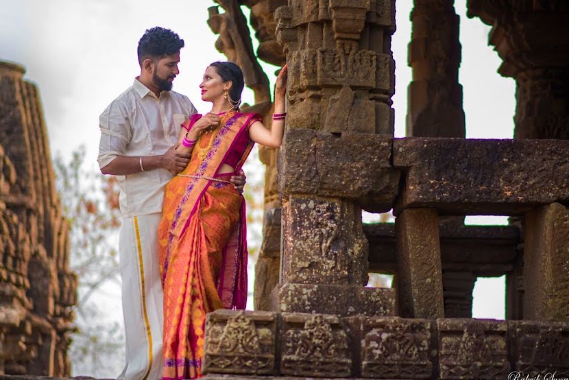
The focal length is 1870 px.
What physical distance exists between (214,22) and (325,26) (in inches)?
247

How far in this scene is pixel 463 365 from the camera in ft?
32.1

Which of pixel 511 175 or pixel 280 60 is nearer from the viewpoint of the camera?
pixel 511 175

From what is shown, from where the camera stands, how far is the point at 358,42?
10.6 metres

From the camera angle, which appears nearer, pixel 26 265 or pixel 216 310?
pixel 216 310

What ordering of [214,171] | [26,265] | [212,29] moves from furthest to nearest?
1. [26,265]
2. [212,29]
3. [214,171]

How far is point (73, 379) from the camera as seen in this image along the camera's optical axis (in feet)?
32.8

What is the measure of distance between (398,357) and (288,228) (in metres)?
0.97

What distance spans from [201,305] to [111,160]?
124 cm

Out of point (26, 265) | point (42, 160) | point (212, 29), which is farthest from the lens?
point (42, 160)

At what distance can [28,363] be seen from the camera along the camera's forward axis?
89.9 feet

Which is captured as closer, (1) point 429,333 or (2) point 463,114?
(1) point 429,333

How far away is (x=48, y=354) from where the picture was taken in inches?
1165

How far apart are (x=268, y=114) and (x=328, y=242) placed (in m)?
7.02

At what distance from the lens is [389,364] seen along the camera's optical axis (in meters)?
9.72

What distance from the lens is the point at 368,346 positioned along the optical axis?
9.74 meters

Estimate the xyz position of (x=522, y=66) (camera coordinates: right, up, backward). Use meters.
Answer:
(2.20, 1.14, -17.24)

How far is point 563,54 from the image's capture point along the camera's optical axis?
55.5 ft

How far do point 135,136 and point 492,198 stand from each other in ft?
8.73

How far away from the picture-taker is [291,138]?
10.2 meters

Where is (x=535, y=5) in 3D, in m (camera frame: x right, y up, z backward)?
(2.23, 1.64, -16.60)

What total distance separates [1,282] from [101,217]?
739 inches

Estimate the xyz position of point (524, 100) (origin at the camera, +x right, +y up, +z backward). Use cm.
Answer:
(223, 83, -1740)
